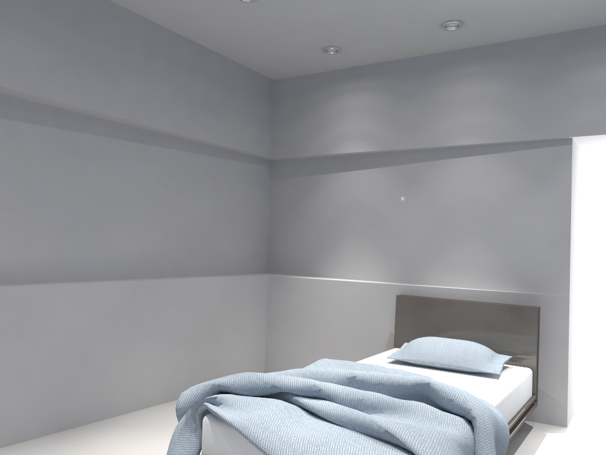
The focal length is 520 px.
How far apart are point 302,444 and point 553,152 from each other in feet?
9.30

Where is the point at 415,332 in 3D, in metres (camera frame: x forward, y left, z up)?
(4.00, -0.86, -0.80)

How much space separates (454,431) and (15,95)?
292cm

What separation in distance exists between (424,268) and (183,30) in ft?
8.55

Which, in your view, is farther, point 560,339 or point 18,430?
point 560,339

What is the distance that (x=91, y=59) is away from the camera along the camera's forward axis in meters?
3.34

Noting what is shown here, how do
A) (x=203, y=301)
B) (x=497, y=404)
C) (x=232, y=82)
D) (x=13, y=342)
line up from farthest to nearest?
(x=232, y=82), (x=203, y=301), (x=13, y=342), (x=497, y=404)

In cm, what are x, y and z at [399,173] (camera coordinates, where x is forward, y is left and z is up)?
(438, -80, 45)

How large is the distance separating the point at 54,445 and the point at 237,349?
1.69 meters

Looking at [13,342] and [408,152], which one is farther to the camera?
[408,152]

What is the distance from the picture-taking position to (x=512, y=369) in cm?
343

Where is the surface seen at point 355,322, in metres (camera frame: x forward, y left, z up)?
(4.34, -0.44, -0.79)

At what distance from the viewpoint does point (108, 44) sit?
136 inches

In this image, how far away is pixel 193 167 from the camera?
4.28 meters

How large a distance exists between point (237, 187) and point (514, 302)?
2485 mm

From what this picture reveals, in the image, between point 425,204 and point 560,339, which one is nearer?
point 560,339

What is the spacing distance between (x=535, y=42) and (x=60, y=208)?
3.47 metres

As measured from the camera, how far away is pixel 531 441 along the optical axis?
331 cm

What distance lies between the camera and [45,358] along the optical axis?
3129 mm

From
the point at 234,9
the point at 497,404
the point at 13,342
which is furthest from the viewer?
the point at 234,9

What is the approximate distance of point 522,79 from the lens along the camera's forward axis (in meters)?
3.83

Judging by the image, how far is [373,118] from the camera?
445 cm

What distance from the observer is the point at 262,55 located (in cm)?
438
